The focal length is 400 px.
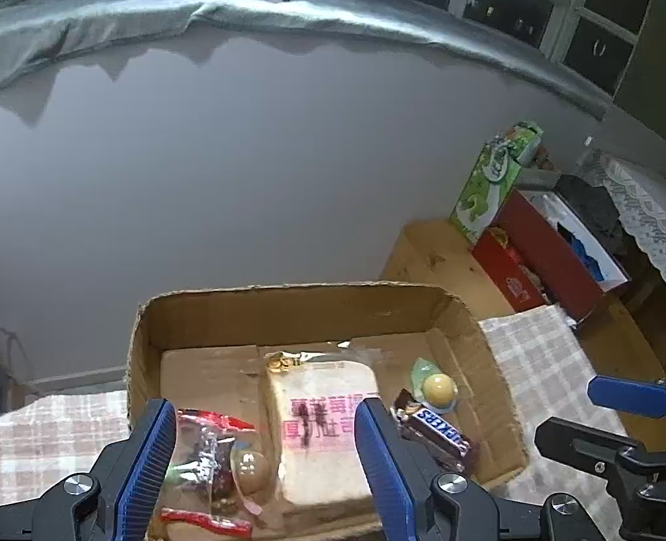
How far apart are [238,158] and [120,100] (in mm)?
220

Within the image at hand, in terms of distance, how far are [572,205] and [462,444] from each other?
86.6 centimetres

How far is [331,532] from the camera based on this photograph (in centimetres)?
18.0

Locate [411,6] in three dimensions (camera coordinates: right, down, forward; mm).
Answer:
(294, -867, 1094)

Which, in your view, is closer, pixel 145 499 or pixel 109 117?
pixel 145 499

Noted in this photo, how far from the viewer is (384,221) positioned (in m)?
0.908

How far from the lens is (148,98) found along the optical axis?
1.607 feet

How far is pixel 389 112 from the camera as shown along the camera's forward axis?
0.689 meters

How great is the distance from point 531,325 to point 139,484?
18.04 inches

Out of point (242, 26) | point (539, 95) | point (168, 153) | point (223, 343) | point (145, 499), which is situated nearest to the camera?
point (145, 499)

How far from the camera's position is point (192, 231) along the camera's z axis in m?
0.699

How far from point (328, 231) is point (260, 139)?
0.937 ft

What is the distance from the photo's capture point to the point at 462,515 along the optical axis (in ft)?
0.210

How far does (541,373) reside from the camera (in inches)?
15.25

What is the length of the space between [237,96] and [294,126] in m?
0.115

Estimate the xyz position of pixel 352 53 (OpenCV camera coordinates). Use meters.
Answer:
(0.043, -0.347, 0.575)

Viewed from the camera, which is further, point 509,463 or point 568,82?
point 568,82

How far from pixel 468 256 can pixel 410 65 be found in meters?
0.469

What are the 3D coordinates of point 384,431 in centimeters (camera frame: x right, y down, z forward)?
(1.4, 4.0, 9.6)

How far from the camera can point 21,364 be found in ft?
2.376

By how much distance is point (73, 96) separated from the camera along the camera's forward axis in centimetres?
42.9

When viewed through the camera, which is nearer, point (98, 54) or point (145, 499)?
point (145, 499)

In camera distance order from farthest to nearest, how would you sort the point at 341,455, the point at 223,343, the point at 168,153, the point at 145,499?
the point at 168,153 → the point at 223,343 → the point at 341,455 → the point at 145,499
